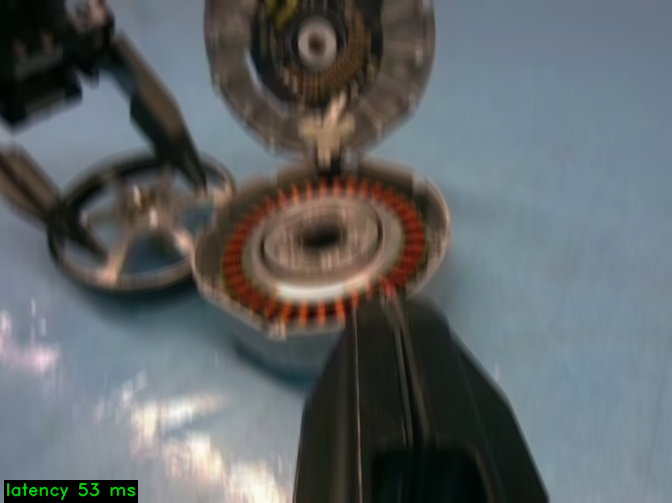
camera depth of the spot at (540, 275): 0.180 m
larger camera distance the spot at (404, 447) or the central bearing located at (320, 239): the central bearing located at (320, 239)
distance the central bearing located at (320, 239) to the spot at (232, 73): 0.081 m
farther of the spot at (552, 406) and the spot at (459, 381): the spot at (552, 406)
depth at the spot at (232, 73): 0.189 m
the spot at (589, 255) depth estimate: 0.183 m
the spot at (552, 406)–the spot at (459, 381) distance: 0.092 m
